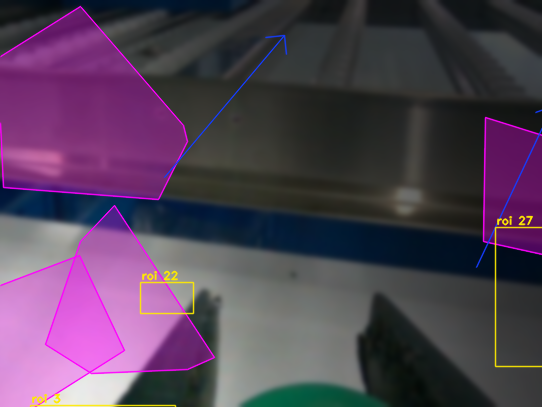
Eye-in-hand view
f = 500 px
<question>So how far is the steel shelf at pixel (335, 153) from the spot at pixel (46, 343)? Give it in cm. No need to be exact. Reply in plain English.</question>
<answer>The real-world distance between the steel shelf at pixel (335, 153) and the spot at pixel (46, 343) is approximately 26 cm.</answer>
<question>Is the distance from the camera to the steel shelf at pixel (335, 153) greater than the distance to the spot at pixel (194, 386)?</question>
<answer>Yes</answer>
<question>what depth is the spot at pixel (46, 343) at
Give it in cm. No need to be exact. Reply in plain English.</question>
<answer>The depth of the spot at pixel (46, 343) is 38 cm.</answer>
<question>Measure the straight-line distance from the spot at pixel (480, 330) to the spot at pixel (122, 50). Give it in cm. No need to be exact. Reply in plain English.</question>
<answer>The distance of the spot at pixel (480, 330) from the spot at pixel (122, 50) is about 51 cm.</answer>
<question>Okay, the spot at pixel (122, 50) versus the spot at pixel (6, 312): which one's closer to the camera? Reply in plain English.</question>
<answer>Of the spot at pixel (122, 50) and the spot at pixel (6, 312), the camera is closer to the spot at pixel (6, 312).</answer>
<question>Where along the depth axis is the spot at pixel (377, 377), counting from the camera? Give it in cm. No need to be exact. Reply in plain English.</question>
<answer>Along the camera's viewing axis, the spot at pixel (377, 377) is 9 cm out.</answer>
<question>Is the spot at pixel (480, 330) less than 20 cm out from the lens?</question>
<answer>No</answer>
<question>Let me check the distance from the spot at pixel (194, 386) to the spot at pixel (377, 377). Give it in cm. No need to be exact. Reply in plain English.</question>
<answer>The spot at pixel (194, 386) and the spot at pixel (377, 377) sit about 3 cm from each other.</answer>
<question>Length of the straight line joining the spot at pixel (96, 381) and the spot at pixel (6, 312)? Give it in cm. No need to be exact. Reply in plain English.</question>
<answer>The distance separating the spot at pixel (96, 381) and the spot at pixel (6, 312) is roughly 11 cm.</answer>
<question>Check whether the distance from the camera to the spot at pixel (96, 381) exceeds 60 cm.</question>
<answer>No</answer>
